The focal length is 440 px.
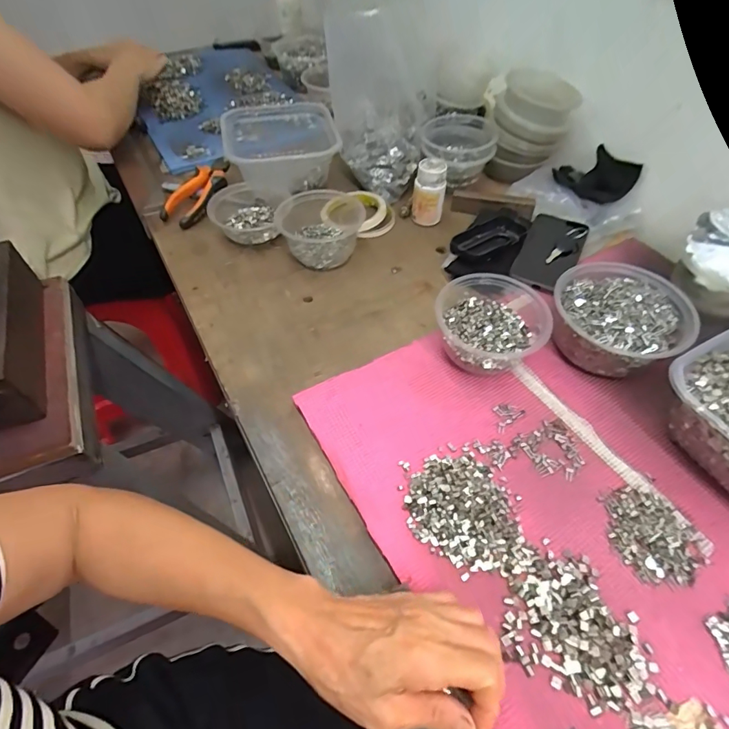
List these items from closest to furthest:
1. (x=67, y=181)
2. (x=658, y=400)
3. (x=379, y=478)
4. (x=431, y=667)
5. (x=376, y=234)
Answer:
1. (x=431, y=667)
2. (x=379, y=478)
3. (x=658, y=400)
4. (x=376, y=234)
5. (x=67, y=181)

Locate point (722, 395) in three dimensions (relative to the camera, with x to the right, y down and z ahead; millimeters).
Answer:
(307, 26, 377)

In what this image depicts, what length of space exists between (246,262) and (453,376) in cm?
33.4

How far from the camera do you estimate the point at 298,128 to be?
781 millimetres

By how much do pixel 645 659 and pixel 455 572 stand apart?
0.140 meters

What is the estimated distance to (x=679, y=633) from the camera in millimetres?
328

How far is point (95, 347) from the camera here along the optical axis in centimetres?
71.1

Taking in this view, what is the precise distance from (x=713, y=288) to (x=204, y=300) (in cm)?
60.3

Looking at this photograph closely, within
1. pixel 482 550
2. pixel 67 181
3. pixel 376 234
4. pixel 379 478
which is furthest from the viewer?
pixel 67 181

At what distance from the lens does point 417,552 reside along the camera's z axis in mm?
364

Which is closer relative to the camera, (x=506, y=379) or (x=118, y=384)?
(x=506, y=379)

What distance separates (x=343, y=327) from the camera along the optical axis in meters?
0.541

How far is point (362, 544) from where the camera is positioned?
0.381 meters

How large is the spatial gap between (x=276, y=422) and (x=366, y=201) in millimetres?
381

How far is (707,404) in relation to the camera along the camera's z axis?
0.369 m

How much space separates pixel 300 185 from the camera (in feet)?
2.221

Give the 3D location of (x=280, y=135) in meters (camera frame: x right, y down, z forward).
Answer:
(-0.151, -0.410, 0.785)

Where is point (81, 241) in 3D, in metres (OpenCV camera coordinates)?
(-0.526, -0.228, 0.814)

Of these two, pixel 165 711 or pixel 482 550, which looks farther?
pixel 165 711

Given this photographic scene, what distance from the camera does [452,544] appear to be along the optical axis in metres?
0.364

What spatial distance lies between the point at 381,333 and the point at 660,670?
389mm

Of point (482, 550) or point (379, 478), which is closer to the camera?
point (482, 550)

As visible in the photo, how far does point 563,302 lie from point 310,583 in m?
0.373
